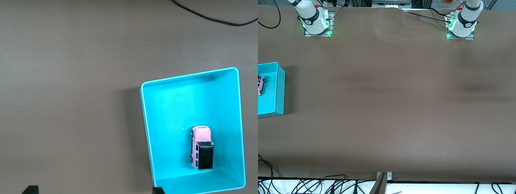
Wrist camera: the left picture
Along the approach direction, how far is the jeep @ (202, 147) past the fingertips (centimeters)? Just the number.
34.9
How far laterally do the gripper fingers have to travel to be aligned with the jeep @ (202, 147) (centimeters)? Just the number. Count left as positive.
-26.3
